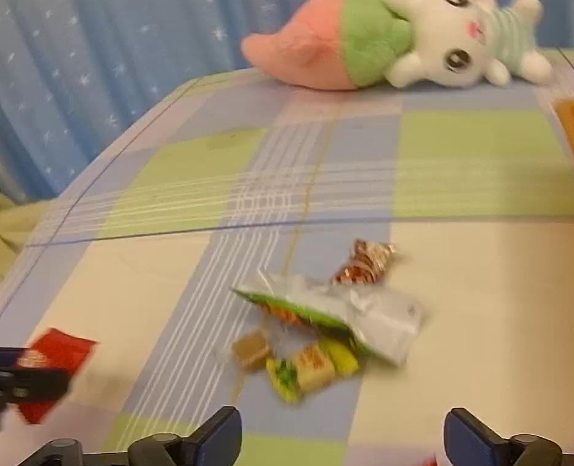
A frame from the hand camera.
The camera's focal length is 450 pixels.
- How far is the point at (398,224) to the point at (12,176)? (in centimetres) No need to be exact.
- 123 centimetres.
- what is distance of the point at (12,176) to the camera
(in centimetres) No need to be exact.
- 116 centimetres.
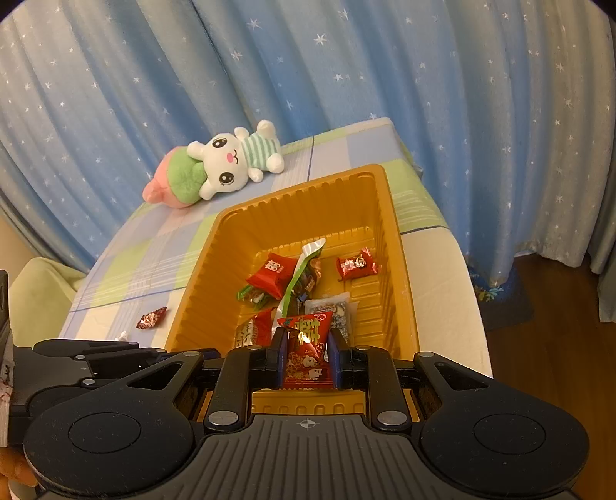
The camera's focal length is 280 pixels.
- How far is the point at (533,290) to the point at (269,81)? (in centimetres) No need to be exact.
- 117 centimetres.
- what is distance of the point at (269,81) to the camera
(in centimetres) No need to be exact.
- 62 centimetres.
